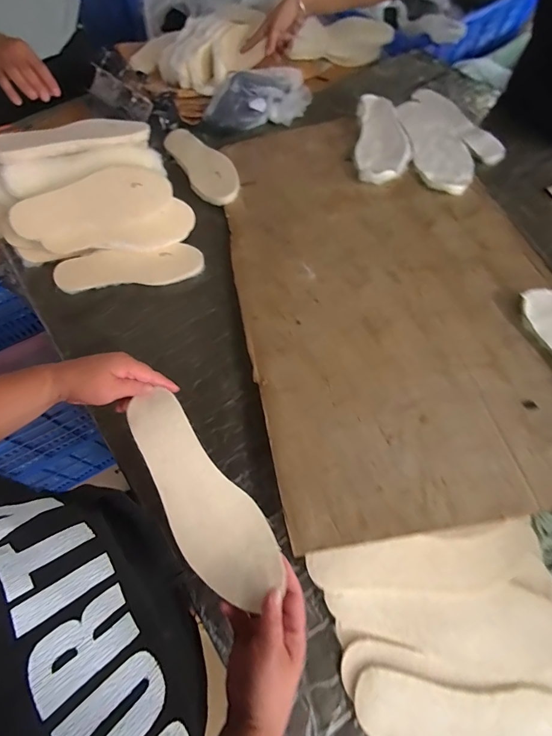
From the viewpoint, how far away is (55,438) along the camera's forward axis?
0.92 meters

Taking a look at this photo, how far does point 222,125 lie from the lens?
2.830 feet

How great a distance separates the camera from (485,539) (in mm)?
502

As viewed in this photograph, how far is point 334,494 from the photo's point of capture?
1.637ft

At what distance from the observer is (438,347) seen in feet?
1.90

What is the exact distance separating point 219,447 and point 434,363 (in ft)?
1.11

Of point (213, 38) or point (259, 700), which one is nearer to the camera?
point (259, 700)

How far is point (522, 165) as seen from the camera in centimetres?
84.7

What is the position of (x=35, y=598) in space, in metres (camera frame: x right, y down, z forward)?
(-0.142, 0.134, 0.215)

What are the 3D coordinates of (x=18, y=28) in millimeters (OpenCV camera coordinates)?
(-642, -847, 786)

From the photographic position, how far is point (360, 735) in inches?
18.18

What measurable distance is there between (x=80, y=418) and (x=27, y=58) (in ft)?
2.47

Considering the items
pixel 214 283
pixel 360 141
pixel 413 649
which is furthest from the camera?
pixel 360 141

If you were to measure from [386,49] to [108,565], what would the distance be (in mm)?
1356

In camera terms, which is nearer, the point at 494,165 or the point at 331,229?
the point at 331,229

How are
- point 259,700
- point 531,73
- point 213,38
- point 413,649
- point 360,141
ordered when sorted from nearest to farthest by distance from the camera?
1. point 259,700
2. point 413,649
3. point 360,141
4. point 213,38
5. point 531,73

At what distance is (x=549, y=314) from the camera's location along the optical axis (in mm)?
559

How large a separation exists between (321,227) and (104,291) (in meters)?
0.43

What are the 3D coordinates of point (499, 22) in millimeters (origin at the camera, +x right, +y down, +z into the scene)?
(707, -1113, 1193)

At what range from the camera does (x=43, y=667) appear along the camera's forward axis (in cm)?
20.4

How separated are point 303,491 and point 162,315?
38.2cm

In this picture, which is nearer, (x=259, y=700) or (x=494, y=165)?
(x=259, y=700)

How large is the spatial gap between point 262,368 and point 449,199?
470 mm
